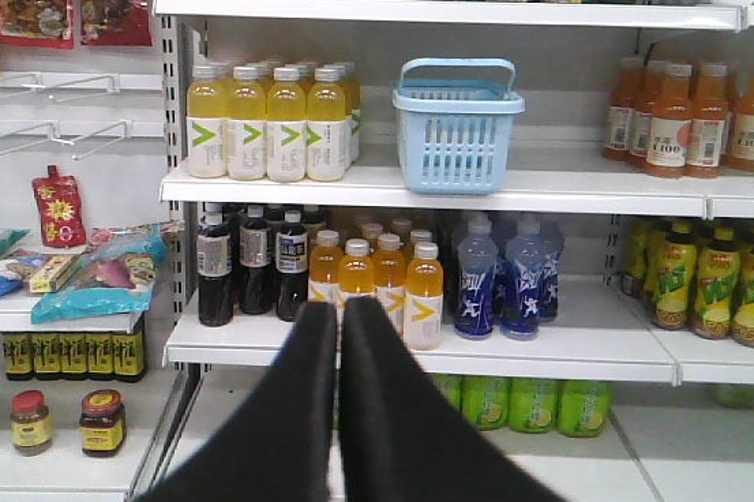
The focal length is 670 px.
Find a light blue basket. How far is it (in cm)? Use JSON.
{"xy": [454, 122], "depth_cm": 101.5}
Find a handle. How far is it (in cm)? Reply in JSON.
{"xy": [447, 62], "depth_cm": 100.5}
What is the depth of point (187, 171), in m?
1.140
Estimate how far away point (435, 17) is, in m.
1.003
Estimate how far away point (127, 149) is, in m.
1.433
